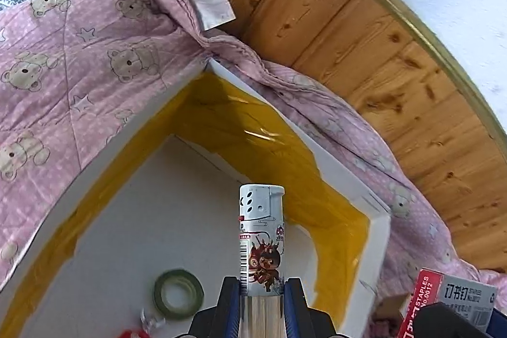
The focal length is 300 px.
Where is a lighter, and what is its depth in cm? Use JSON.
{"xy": [262, 225], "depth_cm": 12.2}
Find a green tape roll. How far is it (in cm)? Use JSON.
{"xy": [179, 277], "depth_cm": 26.0}
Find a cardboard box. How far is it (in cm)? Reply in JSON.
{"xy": [153, 206], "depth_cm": 27.2}
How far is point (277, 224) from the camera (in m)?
0.12
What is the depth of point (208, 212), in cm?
30.1
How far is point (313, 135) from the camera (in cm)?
39.6
